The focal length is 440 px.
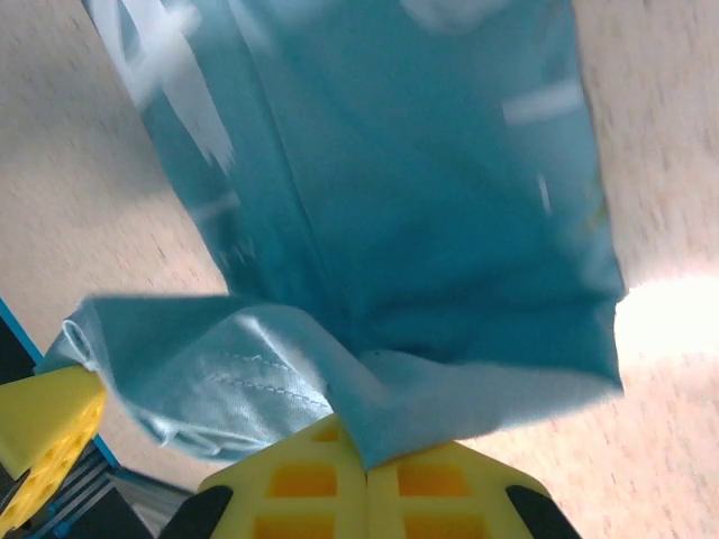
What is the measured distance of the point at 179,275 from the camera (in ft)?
1.026

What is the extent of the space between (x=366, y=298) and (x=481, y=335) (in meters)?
0.059

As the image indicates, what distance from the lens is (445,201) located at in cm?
17.8

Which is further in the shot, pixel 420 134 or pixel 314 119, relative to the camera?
pixel 314 119

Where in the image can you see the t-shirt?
[392, 392]

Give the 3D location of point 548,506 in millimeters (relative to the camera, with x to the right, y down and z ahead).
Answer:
(25, 31, 57)

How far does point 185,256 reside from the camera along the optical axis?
0.972 feet

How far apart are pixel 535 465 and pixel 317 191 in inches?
7.08

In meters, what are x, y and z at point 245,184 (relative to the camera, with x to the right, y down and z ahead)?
(-0.061, -0.047, 0.230)

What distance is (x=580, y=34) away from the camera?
0.133m

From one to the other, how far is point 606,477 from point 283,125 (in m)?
0.226

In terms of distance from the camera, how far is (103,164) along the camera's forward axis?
29.3 cm

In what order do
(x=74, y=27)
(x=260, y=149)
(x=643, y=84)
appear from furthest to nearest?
(x=74, y=27) > (x=260, y=149) > (x=643, y=84)

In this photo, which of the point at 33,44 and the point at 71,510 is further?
the point at 71,510

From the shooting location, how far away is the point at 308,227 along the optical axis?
22.0 centimetres

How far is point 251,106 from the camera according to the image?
0.205m

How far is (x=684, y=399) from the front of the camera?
0.171 meters

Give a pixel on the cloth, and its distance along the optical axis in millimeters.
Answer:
(417, 168), 177 millimeters
